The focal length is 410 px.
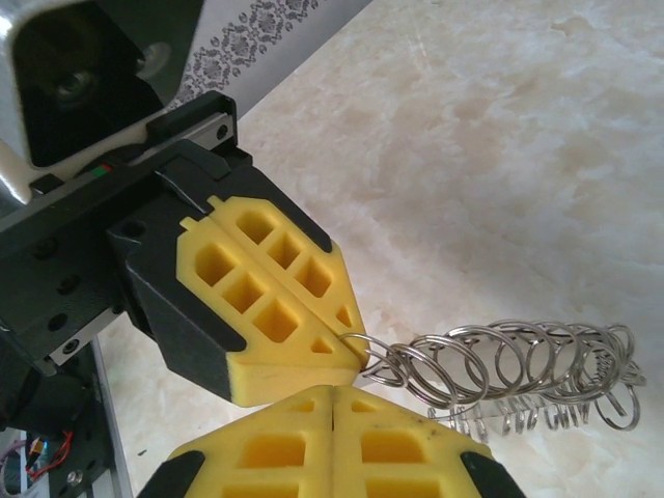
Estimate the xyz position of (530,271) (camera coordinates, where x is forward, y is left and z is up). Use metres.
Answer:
(0.315, -0.154, -0.014)

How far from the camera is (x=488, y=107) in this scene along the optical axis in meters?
0.433

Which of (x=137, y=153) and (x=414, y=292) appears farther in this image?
(x=414, y=292)

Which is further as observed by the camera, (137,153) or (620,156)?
(620,156)

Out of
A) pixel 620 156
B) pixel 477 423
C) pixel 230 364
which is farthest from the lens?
pixel 620 156

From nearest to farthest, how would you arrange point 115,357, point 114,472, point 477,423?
1. point 477,423
2. point 114,472
3. point 115,357

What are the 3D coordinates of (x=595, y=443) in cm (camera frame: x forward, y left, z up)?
(24.1, -15.7, -11.3)

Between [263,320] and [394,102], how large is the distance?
0.459 m

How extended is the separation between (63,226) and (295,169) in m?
0.436

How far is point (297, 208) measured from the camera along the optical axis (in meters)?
0.131

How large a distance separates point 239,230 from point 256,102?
657 millimetres

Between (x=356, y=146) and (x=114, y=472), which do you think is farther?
(x=356, y=146)

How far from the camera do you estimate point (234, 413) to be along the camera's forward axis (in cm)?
36.3

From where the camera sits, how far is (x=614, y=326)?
0.261 m

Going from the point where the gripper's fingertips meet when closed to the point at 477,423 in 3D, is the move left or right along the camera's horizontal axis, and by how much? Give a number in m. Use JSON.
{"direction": "right", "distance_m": 0.096}

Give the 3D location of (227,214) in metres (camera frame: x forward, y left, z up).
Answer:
(0.119, 0.030, 0.011)

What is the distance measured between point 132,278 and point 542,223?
0.321 m

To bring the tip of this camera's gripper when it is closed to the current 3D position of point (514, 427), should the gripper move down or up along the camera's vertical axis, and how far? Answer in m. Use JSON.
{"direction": "down", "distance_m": 0.078}

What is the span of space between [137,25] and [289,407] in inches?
3.18

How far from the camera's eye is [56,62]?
7.3cm

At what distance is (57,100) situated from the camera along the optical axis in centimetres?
8.1

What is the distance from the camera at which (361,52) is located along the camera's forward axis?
0.616 metres

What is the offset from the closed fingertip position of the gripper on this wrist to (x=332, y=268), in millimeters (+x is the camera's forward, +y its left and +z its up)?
(34, 1, 31)

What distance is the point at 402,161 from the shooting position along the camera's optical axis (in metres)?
0.446

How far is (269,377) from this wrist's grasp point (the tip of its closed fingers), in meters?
0.024

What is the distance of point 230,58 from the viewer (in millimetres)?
667

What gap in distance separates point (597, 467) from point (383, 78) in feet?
1.602
